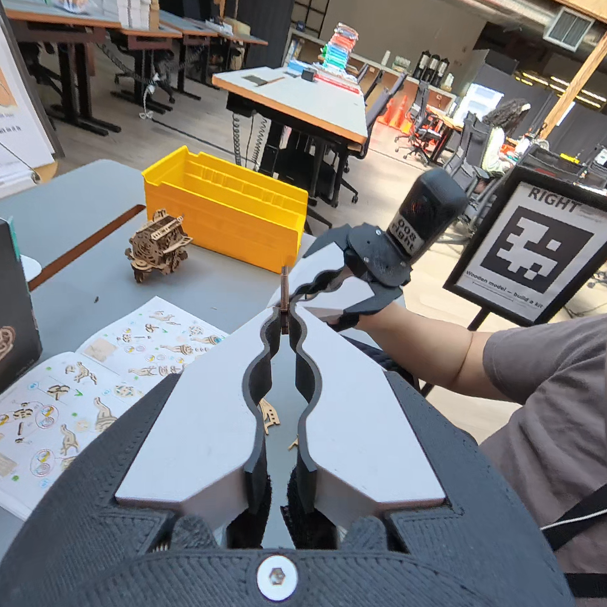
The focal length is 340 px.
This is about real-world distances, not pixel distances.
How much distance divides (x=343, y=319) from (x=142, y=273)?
1.146 feet

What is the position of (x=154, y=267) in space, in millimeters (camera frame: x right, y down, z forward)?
(-231, -52, 525)

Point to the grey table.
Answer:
[78,214]

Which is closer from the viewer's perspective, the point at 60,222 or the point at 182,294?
the point at 182,294

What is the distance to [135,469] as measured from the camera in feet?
0.214

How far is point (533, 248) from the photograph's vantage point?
0.806m

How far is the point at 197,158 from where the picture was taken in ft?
2.498

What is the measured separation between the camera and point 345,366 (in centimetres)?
9.8

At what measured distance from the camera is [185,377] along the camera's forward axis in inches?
3.61

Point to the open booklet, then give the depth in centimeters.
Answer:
(73, 391), 33.4 centimeters

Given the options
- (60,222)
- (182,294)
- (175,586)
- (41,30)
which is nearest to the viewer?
(175,586)

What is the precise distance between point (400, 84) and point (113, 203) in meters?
2.420

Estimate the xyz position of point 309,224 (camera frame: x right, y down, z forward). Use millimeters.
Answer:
(26, -581, 2727)

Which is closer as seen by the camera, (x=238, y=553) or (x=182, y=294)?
(x=238, y=553)

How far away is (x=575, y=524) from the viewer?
30.5 cm

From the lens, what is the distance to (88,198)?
0.662 metres

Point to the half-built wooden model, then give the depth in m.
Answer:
(157, 250), 0.509 m

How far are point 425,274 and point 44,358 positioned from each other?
2825 millimetres

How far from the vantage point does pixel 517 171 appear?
76.9 centimetres

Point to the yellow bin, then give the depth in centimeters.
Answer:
(232, 214), 61.1 centimeters
